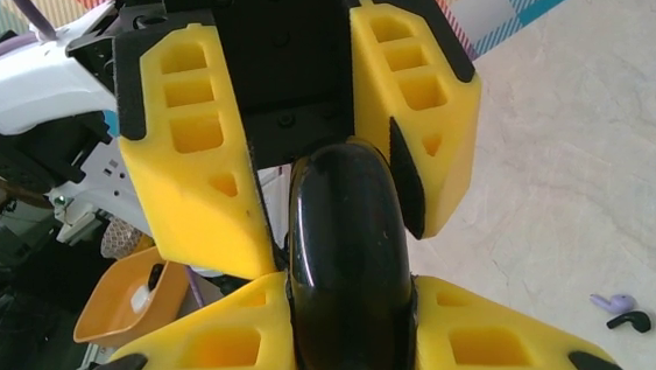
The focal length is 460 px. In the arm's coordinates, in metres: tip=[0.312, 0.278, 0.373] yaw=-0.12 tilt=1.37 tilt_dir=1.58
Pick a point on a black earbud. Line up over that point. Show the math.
Black earbud: pixel (639, 319)
Where the gripper would land: (354, 304)
Error right in the image ≈ 0.045 m
Error up in the image ≈ 0.136 m, after correcting for the viewing angle (in raw pixels, the point is below the landing spot)
Image right, in the arm's axes = (cos(yaw), sin(yaw)) = (cos(-0.12), sin(-0.12)) = (0.993, -0.120)
Image up, in the arm's axes = (-sin(yaw), cos(yaw)) = (0.120, 0.993)
Move = error right · image right + error up · image up = 0.045 · (0.993, -0.120) + 0.136 · (0.120, 0.993) = (0.061, 0.130) m
New position = tip + move = (0.312, 0.278) + (0.061, 0.130) = (0.373, 0.408) m
Distance to move = √(0.061² + 0.130²) = 0.144 m
Lined up before the move (within 0.02 m)? 0.144 ≥ 0.02, so no
